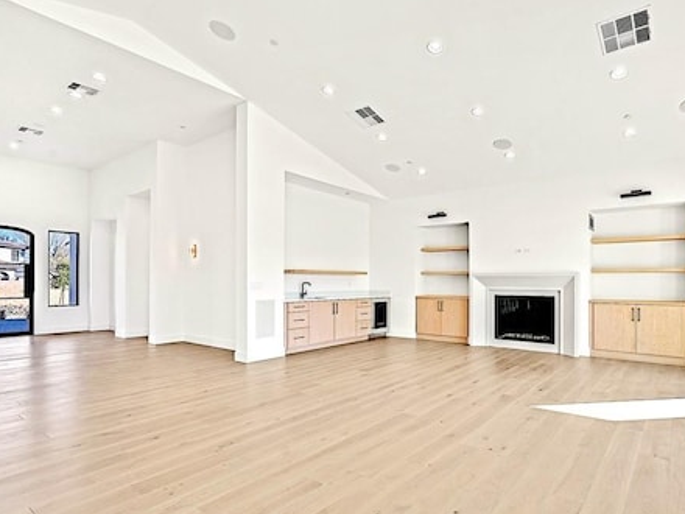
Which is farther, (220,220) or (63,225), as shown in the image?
(63,225)

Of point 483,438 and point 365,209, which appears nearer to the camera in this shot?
point 483,438

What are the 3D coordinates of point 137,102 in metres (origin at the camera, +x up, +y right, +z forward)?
(2.24, -2.89, 6.78)

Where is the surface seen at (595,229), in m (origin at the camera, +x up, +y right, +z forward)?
(0.44, 4.11, 6.28)

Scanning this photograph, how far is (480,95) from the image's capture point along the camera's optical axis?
507 cm

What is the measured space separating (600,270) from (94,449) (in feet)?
21.2

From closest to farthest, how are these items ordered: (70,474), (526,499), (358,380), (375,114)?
(526,499) → (70,474) → (358,380) → (375,114)

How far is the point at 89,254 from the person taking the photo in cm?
1047

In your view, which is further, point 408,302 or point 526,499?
point 408,302

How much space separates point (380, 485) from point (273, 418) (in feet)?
4.91

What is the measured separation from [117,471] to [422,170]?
6057 mm

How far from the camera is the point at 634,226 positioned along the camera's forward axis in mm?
5932

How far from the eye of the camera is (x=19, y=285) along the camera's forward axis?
9856 mm

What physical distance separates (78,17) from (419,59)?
12.2 ft

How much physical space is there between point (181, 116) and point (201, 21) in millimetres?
2374

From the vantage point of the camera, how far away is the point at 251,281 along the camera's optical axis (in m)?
6.30

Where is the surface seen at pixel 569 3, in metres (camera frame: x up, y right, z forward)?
(2.25, 2.03, 3.59)

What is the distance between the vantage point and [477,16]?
3979mm

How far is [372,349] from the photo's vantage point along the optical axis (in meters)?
7.04

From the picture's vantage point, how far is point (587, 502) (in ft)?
6.40

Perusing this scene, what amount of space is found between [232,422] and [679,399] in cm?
418

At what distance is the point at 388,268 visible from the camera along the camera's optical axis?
8781mm

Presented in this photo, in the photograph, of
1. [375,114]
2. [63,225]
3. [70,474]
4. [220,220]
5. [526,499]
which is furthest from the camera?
[63,225]
